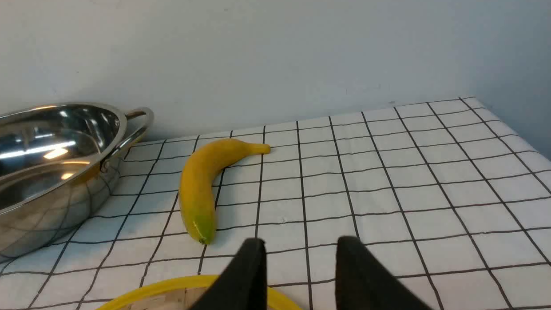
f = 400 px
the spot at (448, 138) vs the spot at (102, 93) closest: the spot at (448, 138)
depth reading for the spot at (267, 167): 0.449 m
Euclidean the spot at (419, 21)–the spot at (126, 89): 0.370 m
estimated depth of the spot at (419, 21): 0.474 m
